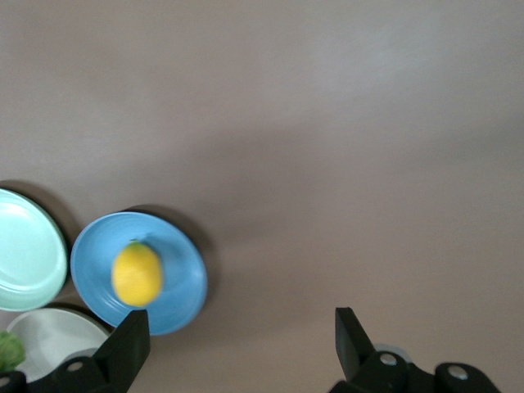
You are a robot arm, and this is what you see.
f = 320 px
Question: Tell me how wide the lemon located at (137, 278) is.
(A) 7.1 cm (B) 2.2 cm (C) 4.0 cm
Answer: A

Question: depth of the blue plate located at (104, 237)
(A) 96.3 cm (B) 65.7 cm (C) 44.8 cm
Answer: C

